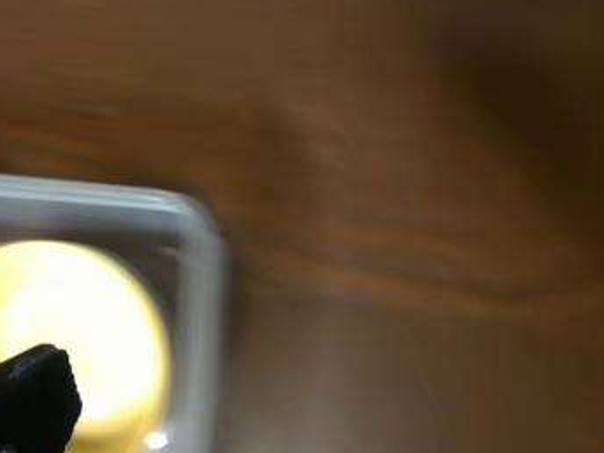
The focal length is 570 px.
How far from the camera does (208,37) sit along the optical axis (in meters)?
0.34

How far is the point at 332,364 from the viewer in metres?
0.32

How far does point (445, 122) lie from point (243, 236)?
0.435 ft

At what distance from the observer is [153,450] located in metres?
0.32

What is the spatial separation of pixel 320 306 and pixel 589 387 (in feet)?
0.50

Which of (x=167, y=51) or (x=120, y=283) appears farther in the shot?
(x=167, y=51)

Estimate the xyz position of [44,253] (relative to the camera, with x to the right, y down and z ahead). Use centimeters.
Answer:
(-11.4, 1.2, 26.3)

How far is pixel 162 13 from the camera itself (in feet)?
1.12

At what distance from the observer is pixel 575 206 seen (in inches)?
12.24

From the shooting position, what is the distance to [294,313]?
0.32 m

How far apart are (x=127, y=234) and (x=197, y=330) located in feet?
0.22

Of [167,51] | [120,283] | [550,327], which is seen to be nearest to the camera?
[120,283]

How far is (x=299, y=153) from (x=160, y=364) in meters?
0.14

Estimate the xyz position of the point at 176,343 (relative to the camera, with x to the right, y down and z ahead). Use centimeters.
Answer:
(-6.8, 6.4, 32.3)

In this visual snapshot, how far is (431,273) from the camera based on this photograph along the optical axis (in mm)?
315

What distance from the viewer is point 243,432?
1.039 feet

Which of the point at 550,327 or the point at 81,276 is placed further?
the point at 550,327

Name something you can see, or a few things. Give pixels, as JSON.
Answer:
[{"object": "yellow bowl", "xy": [48, 332]}]
